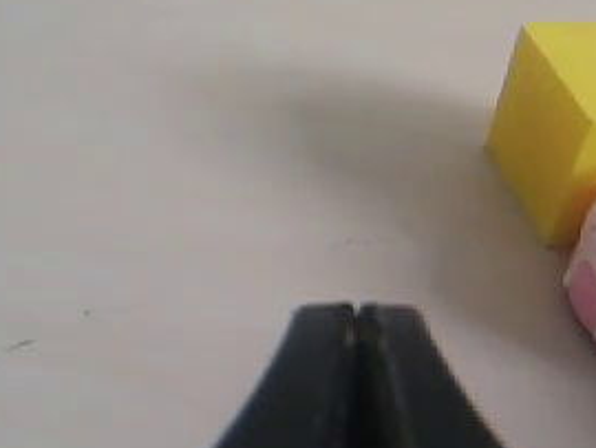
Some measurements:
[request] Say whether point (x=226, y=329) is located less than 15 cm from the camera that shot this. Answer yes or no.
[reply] No.
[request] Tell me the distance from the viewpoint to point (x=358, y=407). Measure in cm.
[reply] 9.8 cm or so.
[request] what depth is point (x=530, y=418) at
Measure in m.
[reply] It's about 0.334 m away.
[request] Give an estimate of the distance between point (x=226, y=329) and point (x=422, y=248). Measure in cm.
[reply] About 8.0 cm, straight-line.
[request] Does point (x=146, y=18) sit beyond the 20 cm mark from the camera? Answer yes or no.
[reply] Yes.
